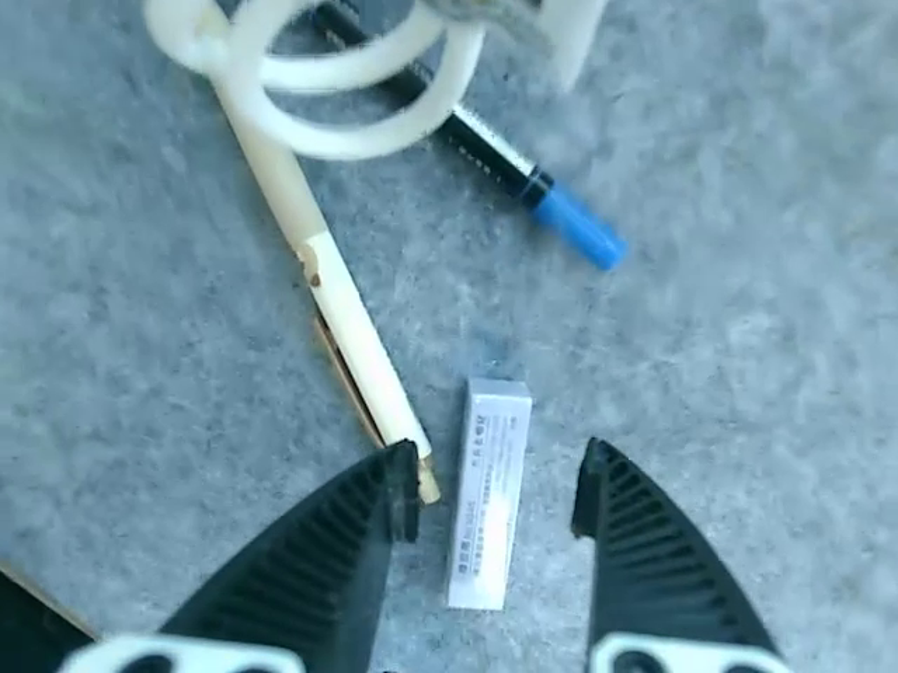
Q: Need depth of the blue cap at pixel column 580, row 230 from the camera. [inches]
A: 6.4in.
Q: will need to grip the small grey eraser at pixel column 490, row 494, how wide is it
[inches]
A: 0.7in.
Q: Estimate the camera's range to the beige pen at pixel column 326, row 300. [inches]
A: 6.4in.
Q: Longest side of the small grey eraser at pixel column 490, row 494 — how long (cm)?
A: 6.5cm.
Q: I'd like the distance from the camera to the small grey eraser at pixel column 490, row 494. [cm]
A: 16.8cm.
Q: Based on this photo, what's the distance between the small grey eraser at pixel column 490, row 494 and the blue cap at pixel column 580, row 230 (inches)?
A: 2.9in.
